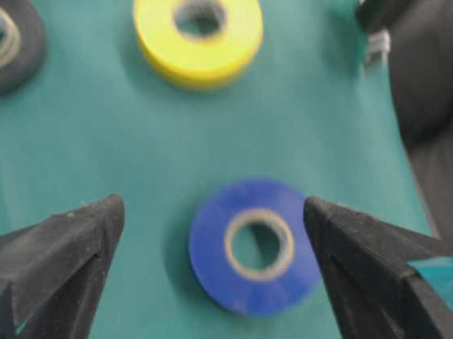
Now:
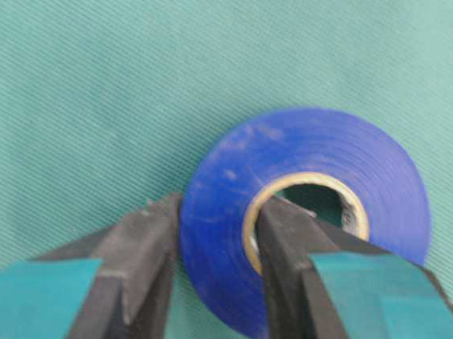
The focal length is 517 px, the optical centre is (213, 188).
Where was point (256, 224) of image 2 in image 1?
moved
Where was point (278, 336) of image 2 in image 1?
on the gripper
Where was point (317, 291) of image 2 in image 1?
on the gripper
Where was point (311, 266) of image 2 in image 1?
on the gripper
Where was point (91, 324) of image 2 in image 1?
on the gripper
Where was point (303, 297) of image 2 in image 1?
on the gripper
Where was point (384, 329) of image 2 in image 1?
on the gripper
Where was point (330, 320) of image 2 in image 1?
on the gripper
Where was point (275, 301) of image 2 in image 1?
on the gripper
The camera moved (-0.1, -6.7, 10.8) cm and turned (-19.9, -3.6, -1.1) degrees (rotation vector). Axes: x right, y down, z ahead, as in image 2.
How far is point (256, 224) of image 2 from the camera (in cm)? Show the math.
Same point in image 1: it moved, so can't triangulate
Depth ≈ 15.0 cm
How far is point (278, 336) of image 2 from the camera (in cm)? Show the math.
Same point in image 1: it moves with the camera, so can't triangulate
Depth ≈ 11.7 cm
